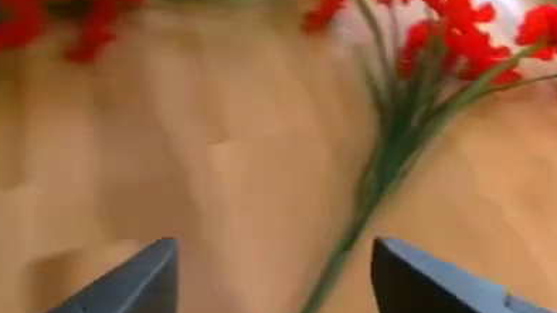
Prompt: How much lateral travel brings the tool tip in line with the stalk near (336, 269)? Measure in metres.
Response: right: 0.031 metres

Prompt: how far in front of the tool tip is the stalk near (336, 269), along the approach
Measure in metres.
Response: around 0.075 metres

